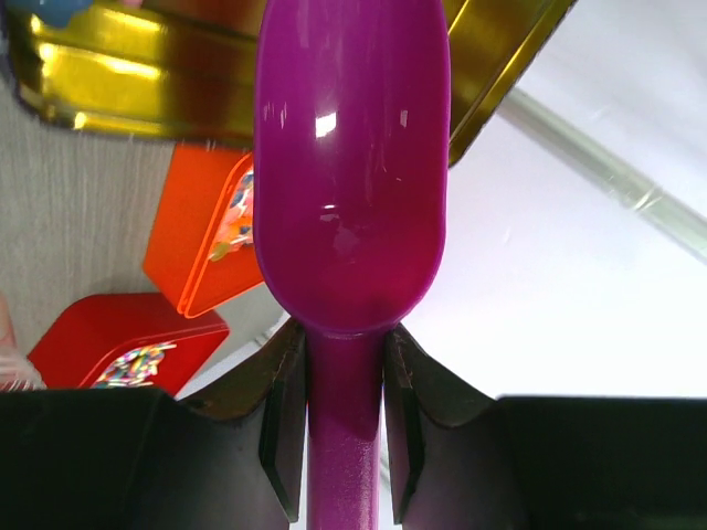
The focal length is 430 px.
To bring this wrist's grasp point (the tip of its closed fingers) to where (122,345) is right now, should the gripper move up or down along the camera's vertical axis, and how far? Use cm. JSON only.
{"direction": "down", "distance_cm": 4.5}

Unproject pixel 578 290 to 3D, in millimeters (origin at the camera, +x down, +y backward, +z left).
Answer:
(33, -541, -281)

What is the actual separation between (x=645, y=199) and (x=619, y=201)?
1.7 cm

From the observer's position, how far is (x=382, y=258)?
0.116 metres

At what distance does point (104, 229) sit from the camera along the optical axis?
309mm

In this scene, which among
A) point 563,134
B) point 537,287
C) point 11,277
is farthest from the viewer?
point 537,287

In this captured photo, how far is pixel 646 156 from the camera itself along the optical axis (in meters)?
0.452

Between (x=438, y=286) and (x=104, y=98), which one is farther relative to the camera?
(x=438, y=286)

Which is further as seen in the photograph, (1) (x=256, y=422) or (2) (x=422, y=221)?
(2) (x=422, y=221)

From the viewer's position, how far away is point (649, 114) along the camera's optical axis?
1.439 feet

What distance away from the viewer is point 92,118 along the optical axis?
0.117 meters

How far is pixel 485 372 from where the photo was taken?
26.10 inches

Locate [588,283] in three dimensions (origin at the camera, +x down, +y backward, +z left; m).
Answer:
(0.023, -0.531, -0.288)

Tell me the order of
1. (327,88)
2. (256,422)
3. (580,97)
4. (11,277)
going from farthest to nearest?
(580,97) → (11,277) → (327,88) → (256,422)

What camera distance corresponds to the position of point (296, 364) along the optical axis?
0.095 meters

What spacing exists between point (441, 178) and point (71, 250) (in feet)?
0.941

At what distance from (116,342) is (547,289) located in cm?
49.3

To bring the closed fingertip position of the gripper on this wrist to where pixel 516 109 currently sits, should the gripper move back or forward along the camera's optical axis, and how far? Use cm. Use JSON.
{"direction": "forward", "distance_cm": 17.2}

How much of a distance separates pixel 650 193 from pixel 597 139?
0.683 ft

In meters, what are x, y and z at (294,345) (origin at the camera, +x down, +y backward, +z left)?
(0.020, -0.105, 0.015)

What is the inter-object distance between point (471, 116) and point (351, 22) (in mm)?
99

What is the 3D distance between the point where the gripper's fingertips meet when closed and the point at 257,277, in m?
0.327

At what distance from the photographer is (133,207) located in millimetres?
315

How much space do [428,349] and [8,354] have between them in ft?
2.041

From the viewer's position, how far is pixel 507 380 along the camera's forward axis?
64.5cm

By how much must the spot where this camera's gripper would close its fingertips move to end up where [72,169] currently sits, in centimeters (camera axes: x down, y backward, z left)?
(-7.4, -10.2, 16.3)

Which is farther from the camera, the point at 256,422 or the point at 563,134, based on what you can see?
the point at 563,134
